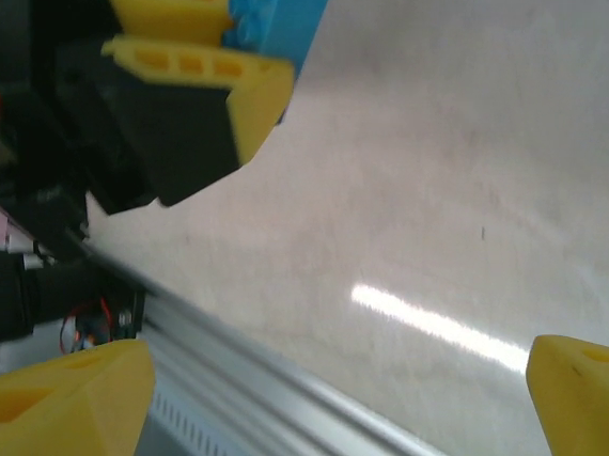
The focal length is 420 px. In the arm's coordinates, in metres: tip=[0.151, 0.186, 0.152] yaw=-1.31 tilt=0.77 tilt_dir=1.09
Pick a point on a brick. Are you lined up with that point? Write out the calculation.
Brick: pixel (278, 2)
Spot straight below the gripper: (506, 275)
Gap right in the image ≈ -0.041 m
Gap up in the image ≈ 0.104 m
Image right, in the arm's axes = (cos(yaw), sin(yaw)) = (cos(-1.31), sin(-1.31)) = (0.258, -0.966)
Image up, in the arm's axes = (-sin(yaw), cos(yaw)) = (0.966, 0.258)
Move = gap right × image right + gap up × image up = -0.041 × (0.258, -0.966) + 0.104 × (0.966, 0.258) = (0.090, 0.066) m
Target = tip + move = (0.151, 0.186) + (0.090, 0.066) = (0.241, 0.252) m
Length of the move = √(0.090² + 0.066²) = 0.112 m
Lined up (within 0.02 m)? 0.112 ≥ 0.02, so no
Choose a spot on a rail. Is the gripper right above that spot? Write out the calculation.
Rail: pixel (272, 381)
Spot straight below the gripper: (506, 275)
Gap right in the image ≈ -0.167 m
Gap up in the image ≈ -0.092 m
Image right, in the arm's axes = (cos(yaw), sin(yaw)) = (cos(-1.31), sin(-1.31)) = (0.258, -0.966)
Image up, in the arm's axes = (-sin(yaw), cos(yaw)) = (0.966, 0.258)
Move = gap right × image right + gap up × image up = -0.167 × (0.258, -0.966) + (-0.092) × (0.966, 0.258) = (-0.132, 0.138) m
Target = tip + move = (0.151, 0.186) + (-0.132, 0.138) = (0.019, 0.324) m
Length of the move = √((-0.132)² + 0.138²) = 0.191 m
Lined up (within 0.02 m)? 0.191 ≥ 0.02, so no
